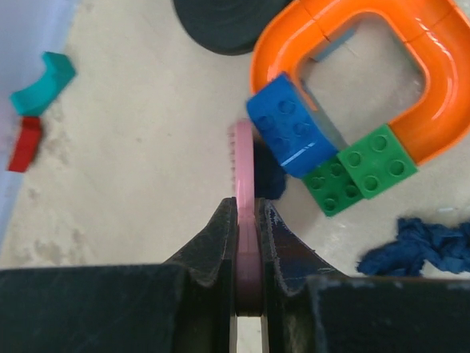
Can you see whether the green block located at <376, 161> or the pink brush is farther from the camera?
The green block, by depth.
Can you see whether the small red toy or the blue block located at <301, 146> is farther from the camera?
The small red toy, by depth.
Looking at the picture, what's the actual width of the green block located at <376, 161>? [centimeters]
Somewhere near 3.2 cm.
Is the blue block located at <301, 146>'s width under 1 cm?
no
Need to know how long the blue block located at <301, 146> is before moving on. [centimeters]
About 5.7 cm, I think.
